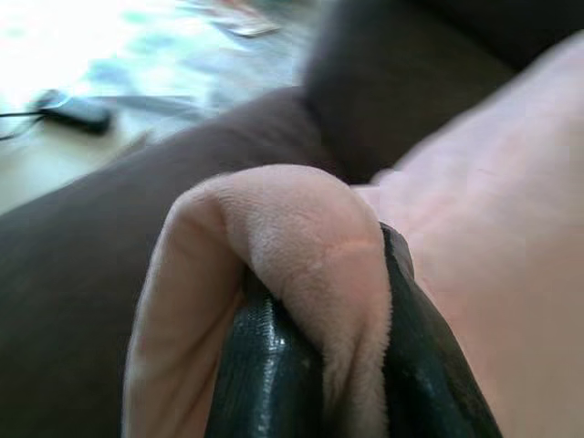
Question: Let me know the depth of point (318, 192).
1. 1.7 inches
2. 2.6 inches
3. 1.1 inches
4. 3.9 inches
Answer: 2. 2.6 inches

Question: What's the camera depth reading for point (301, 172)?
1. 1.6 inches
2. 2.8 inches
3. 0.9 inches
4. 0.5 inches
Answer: 2. 2.8 inches

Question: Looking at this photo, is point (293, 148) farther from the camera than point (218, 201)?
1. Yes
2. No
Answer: 1. Yes

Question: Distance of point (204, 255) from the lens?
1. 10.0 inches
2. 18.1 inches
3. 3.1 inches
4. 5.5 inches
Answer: 3. 3.1 inches

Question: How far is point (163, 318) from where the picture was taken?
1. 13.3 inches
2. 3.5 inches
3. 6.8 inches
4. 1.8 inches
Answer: 2. 3.5 inches

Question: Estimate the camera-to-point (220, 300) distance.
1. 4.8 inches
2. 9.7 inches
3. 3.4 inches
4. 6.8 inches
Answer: 3. 3.4 inches

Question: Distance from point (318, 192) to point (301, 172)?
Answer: 0.3 inches.

